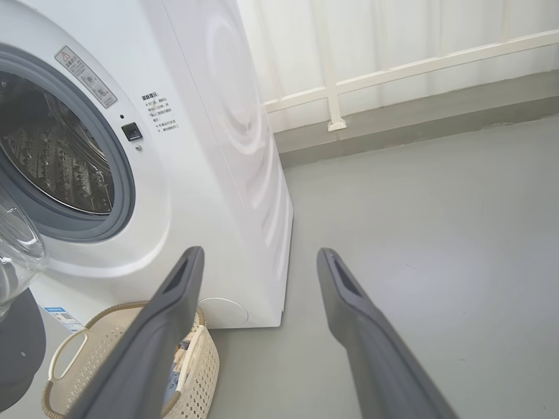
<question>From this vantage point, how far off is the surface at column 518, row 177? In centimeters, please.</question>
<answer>73.5 centimeters</answer>
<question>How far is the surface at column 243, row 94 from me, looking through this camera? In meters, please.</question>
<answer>0.502 meters</answer>
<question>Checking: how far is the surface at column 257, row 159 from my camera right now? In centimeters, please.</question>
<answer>54.0 centimeters</answer>
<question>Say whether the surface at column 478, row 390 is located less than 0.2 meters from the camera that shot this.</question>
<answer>Nope</answer>
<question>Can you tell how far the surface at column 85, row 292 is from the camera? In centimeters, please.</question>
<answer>53.7 centimeters</answer>
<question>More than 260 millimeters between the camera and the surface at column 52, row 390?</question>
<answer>Yep</answer>
